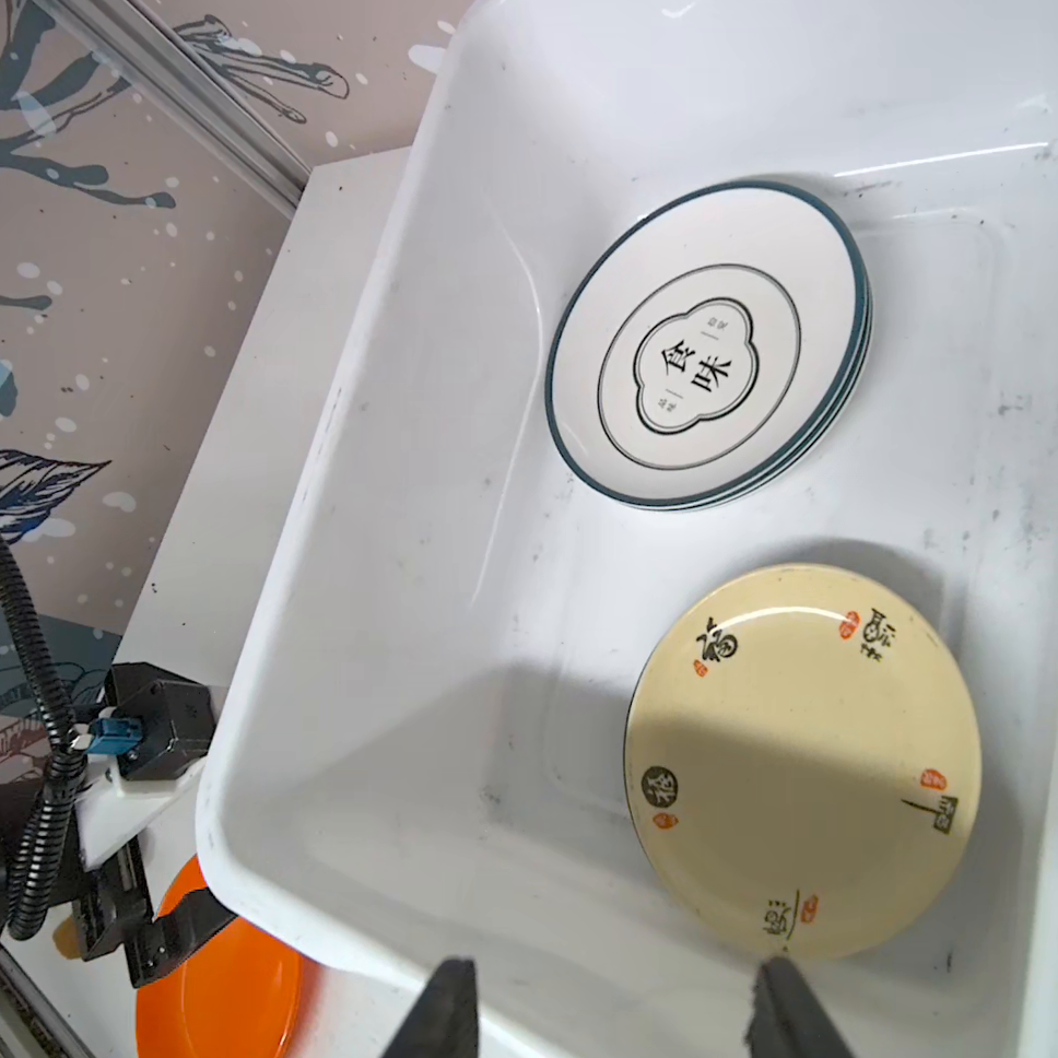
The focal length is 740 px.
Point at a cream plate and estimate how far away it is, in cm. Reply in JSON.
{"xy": [802, 736], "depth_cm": 31.9}
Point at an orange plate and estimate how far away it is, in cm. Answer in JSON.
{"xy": [219, 1009], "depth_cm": 45.7}
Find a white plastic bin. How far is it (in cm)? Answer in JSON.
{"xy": [984, 84], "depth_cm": 33.8}
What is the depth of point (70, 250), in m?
0.63
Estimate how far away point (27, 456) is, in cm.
63.1
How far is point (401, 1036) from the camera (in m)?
0.08
